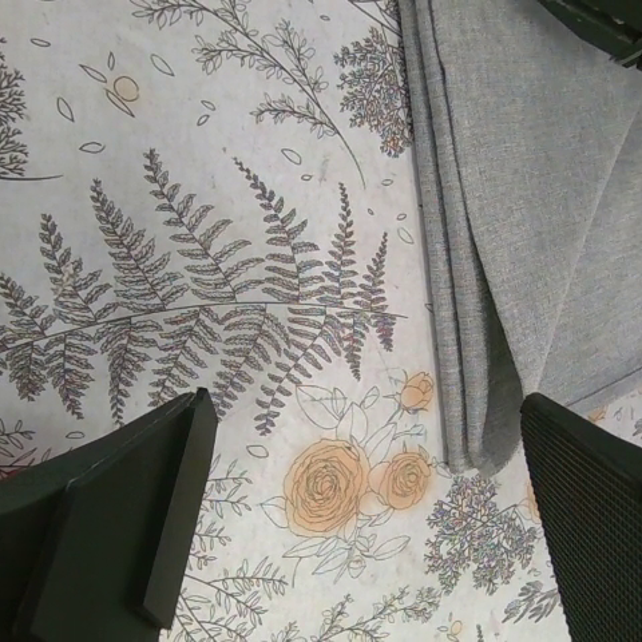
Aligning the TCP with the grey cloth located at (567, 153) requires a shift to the right.
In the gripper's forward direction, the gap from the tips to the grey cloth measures 16.7 centimetres.
